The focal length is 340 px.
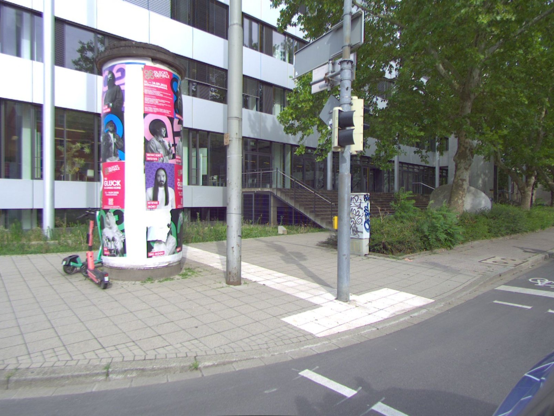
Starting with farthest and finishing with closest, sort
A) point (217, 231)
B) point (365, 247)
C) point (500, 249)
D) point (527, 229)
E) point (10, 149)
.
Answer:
1. point (10, 149)
2. point (527, 229)
3. point (217, 231)
4. point (500, 249)
5. point (365, 247)

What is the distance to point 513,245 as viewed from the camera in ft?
39.5

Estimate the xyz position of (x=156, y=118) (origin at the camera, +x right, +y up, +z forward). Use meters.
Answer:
(-2.18, 1.56, 6.09)

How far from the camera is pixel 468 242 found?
38.5 ft

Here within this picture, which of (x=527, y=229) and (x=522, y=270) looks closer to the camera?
(x=522, y=270)

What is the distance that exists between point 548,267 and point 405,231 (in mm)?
3337

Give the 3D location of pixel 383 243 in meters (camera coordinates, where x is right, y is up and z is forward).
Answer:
(2.80, -0.90, 9.27)

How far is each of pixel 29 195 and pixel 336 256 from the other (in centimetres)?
1314

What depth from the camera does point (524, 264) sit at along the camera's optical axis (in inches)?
346

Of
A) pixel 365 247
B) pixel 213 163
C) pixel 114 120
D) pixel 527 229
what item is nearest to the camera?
pixel 114 120

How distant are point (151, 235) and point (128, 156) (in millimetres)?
1411

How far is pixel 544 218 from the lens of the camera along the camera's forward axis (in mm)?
18888

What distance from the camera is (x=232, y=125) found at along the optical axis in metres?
5.95

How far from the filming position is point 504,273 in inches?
301

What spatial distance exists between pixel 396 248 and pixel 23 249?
9.47m

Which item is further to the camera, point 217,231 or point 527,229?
point 527,229

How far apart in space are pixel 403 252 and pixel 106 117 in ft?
24.4

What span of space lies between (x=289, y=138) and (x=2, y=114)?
16350 millimetres

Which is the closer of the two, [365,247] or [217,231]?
[365,247]

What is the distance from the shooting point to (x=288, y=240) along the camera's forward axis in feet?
37.4

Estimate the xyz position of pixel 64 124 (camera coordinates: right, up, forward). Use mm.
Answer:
(-9430, 3553, 14765)

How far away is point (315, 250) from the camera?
9.64m

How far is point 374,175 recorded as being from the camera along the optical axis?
33739 mm
